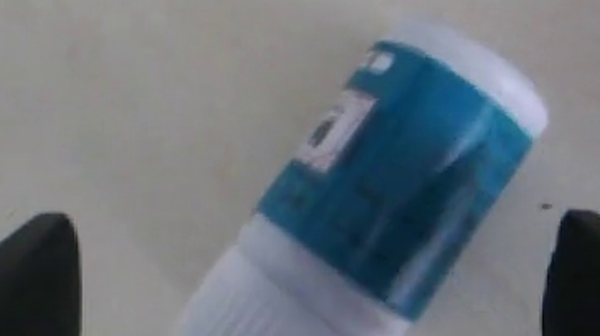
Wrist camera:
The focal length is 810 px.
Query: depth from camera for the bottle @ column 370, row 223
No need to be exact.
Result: Maybe 133 millimeters.
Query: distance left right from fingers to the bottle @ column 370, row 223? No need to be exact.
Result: Something like 9 millimeters right.
